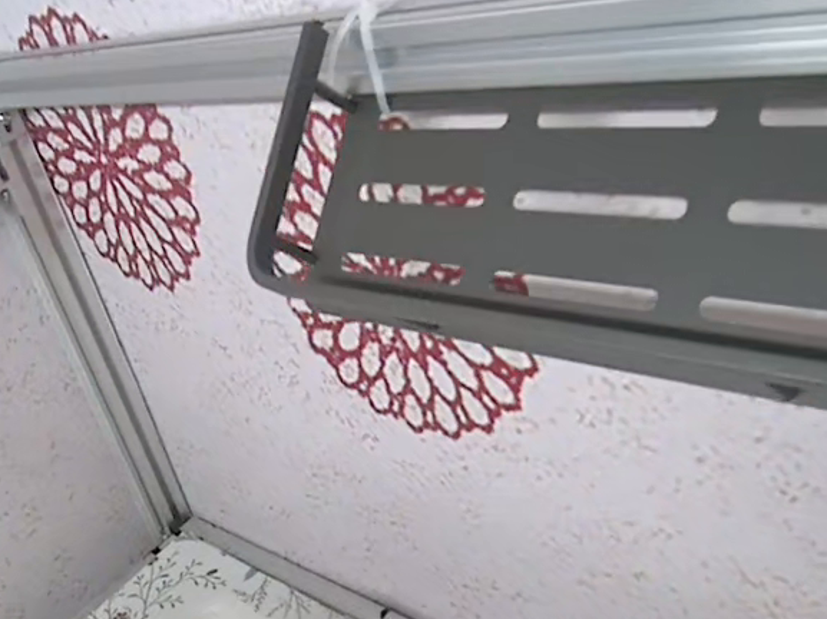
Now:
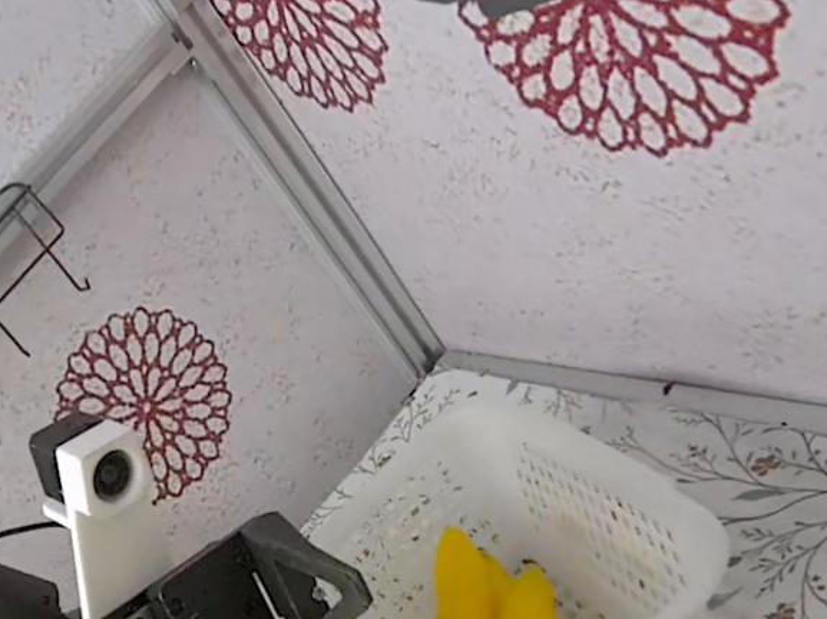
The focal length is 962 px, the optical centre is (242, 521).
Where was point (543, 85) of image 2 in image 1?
[331, 340]
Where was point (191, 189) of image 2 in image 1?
out of view
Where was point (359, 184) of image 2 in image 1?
[142, 350]
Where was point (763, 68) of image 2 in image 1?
[510, 399]
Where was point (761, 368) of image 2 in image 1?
out of view
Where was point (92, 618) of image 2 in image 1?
moved
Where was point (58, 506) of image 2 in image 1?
moved
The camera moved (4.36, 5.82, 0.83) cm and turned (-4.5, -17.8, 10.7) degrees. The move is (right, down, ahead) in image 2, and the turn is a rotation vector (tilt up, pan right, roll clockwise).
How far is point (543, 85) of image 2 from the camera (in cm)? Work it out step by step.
Same point in image 1: (331, 340)
Lens distortion: small, but non-square pixels can throw off triangulation
Estimated depth ≈ 59.7 cm
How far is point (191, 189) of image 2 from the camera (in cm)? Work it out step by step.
Same point in image 1: out of view, so can't triangulate
Estimated depth ≈ 86.0 cm
